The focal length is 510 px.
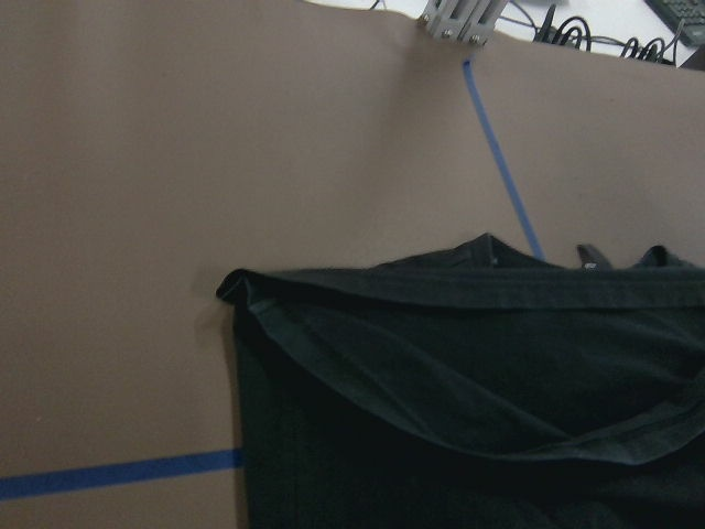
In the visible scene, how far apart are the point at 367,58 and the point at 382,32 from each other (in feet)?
0.144

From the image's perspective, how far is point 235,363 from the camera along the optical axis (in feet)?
0.943

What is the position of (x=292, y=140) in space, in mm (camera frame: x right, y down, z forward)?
(-45, -93, 377)

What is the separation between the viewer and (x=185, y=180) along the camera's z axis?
33.4cm

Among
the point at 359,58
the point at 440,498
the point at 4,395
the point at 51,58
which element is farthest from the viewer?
the point at 359,58

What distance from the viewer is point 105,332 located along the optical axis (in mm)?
274

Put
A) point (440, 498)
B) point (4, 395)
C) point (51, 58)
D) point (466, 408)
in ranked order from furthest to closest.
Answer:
point (51, 58)
point (466, 408)
point (440, 498)
point (4, 395)

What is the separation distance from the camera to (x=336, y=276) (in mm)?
323

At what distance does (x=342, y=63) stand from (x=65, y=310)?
0.290 m

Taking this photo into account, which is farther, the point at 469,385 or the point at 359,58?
the point at 359,58

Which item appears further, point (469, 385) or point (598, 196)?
point (598, 196)

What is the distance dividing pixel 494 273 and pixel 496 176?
3.81 inches

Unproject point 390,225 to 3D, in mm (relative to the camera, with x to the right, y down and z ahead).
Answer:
(27, -30, 367)

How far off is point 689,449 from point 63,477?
37.1 centimetres

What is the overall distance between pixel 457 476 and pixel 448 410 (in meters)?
0.038

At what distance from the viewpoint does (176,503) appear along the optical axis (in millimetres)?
246

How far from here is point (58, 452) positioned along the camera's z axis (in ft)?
0.794

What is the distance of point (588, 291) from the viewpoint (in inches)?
15.28

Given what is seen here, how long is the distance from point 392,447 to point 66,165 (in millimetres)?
257

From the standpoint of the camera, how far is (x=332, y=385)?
0.292 m

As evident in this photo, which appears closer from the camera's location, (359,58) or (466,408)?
(466,408)

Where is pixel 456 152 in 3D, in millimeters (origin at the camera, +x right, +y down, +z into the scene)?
(85, -95, 423)

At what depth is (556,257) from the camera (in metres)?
0.400
